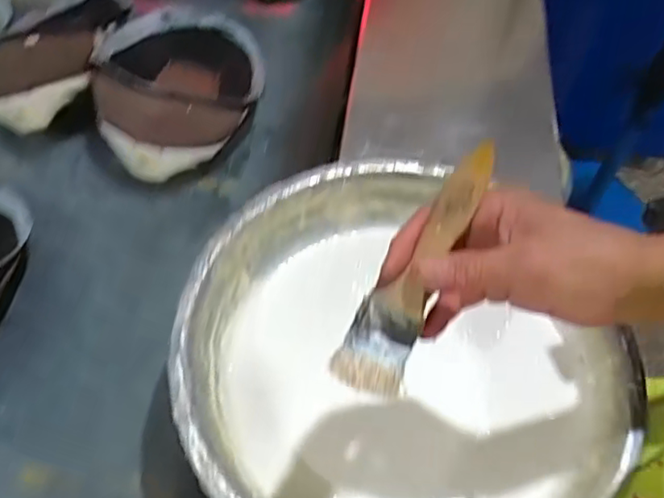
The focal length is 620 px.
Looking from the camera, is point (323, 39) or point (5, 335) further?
point (323, 39)

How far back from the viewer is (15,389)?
53.1cm

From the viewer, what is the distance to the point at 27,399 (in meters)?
0.527

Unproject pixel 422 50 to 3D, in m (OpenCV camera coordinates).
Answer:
(0.159, -0.348, 1.084)

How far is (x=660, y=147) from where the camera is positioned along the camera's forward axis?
1348 mm

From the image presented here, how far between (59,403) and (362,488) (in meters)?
0.272

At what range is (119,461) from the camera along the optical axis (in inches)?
19.59

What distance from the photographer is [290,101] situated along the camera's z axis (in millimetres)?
917

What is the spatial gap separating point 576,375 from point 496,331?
0.229ft

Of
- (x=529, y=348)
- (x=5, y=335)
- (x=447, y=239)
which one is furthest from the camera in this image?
(x=5, y=335)

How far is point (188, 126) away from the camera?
0.622 m

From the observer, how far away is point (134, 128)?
61.7 cm

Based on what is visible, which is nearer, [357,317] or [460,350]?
[357,317]

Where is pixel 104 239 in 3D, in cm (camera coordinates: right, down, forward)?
(-22.9, -0.9, 62.2)

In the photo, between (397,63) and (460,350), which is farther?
(397,63)

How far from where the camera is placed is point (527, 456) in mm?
441

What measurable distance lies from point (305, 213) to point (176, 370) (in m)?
0.171

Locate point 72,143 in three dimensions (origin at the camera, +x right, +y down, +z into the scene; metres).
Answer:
(-0.294, -0.120, 0.702)

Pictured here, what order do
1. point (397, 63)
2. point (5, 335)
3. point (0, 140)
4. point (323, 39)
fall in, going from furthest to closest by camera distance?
point (397, 63) → point (323, 39) → point (0, 140) → point (5, 335)

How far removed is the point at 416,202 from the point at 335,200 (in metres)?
0.071

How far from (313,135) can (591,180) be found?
66.9 cm

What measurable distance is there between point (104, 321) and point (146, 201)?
0.452ft

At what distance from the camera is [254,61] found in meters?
0.789
